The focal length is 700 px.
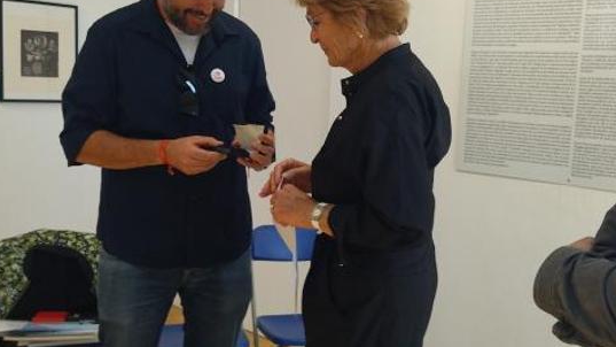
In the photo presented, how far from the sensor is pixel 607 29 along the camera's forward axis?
8.84 feet

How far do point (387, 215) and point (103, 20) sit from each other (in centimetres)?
110

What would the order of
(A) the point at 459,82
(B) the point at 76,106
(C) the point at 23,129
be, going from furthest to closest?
(C) the point at 23,129 > (A) the point at 459,82 > (B) the point at 76,106

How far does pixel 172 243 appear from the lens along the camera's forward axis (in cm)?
207

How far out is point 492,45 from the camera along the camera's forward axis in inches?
121

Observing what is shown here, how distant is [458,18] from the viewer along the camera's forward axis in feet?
10.5

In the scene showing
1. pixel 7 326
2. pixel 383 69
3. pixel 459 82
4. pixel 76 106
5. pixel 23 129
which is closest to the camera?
pixel 383 69

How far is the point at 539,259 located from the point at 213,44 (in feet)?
5.60

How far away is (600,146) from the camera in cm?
275

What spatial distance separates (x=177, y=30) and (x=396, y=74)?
79 cm

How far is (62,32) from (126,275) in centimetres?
281

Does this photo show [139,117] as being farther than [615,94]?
No

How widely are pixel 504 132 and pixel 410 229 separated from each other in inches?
64.1

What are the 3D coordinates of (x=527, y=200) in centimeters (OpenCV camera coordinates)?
(96, 12, 300)

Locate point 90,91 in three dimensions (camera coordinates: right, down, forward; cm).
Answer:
(-63, -24, 204)

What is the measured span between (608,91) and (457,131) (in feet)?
2.41

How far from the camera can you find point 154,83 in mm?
2056

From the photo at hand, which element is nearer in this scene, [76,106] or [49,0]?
[76,106]

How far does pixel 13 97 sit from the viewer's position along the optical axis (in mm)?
4222

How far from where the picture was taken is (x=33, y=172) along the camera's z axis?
437cm

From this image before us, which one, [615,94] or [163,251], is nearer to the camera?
[163,251]

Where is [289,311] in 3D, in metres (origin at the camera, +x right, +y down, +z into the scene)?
(-0.11, 0.85, 4.30)

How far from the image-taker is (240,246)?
87.3 inches
